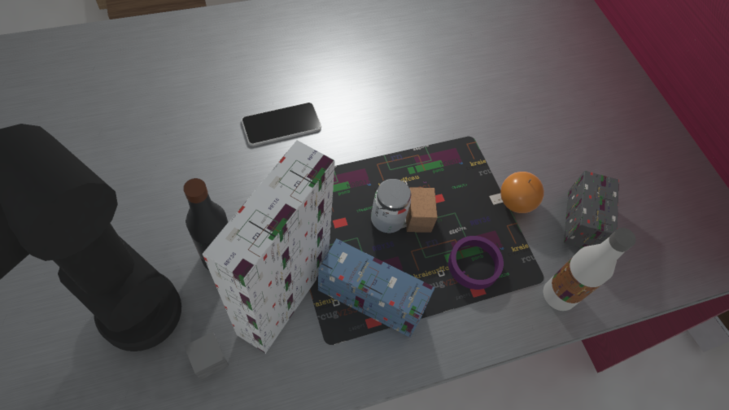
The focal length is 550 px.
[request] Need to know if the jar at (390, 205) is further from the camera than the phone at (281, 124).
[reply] No.
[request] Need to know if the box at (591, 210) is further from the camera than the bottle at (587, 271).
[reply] Yes.
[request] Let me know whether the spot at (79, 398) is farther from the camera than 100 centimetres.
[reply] No.
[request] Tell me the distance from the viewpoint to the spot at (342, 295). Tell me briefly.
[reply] About 89.0 centimetres.
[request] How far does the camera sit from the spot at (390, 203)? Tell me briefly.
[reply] Roughly 90.9 centimetres from the viewpoint.
